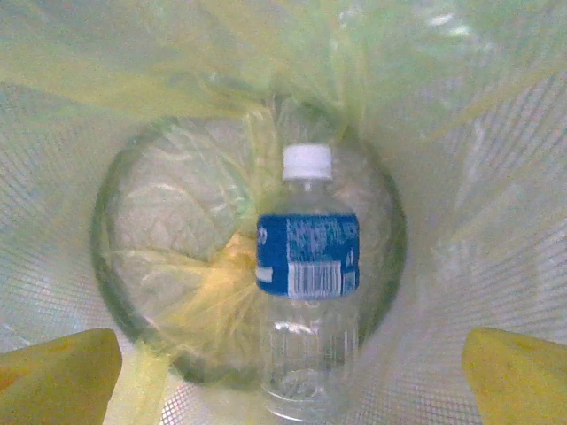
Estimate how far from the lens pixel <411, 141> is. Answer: About 0.168 metres.
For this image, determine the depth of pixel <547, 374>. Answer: Roughly 0.066 metres from the viewpoint.
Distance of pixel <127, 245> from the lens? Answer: Roughly 0.241 metres.
